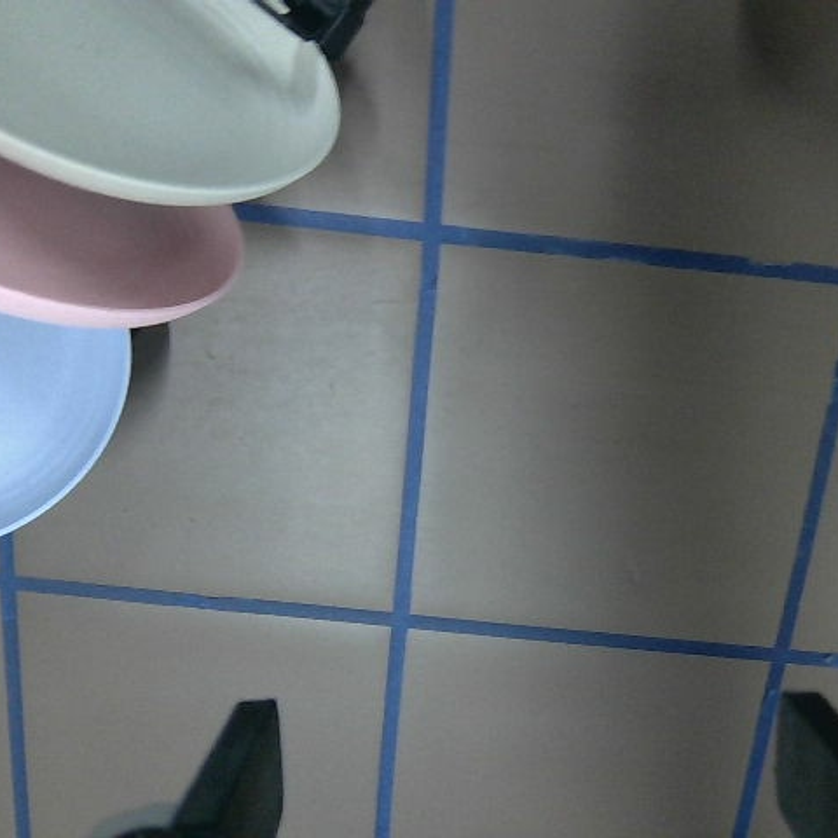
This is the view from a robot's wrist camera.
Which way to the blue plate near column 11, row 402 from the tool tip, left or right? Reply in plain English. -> To grasp the blue plate near column 11, row 402, the jaws have to slide left.
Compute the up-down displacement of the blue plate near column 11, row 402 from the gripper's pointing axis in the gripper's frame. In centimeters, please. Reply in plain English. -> Relative to where the jaws point in the wrist view, the blue plate near column 11, row 402 is 3.6 centimetres up.
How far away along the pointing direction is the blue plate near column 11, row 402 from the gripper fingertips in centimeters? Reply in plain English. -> In the pointing direction, the distance still to close between the jaws and the blue plate near column 11, row 402 is 28.1 centimetres.
